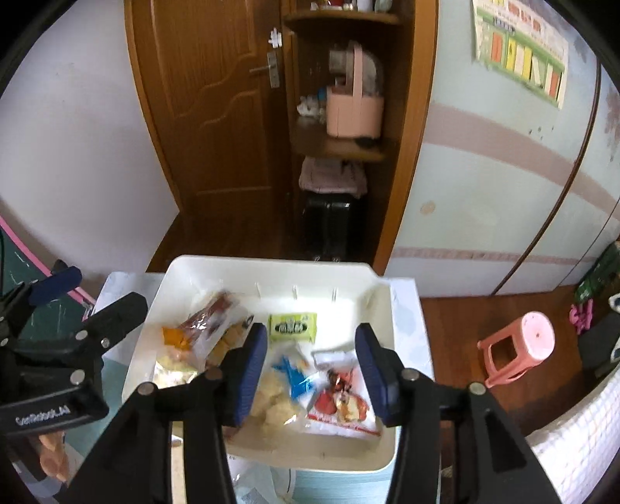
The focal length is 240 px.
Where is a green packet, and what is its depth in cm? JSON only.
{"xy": [293, 328], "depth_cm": 32.3}
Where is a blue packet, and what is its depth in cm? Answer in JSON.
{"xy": [293, 374], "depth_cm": 26.7}
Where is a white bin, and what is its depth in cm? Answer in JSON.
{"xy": [384, 306], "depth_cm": 28.5}
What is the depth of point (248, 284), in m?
0.354
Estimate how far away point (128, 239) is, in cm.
100.8
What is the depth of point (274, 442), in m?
0.231
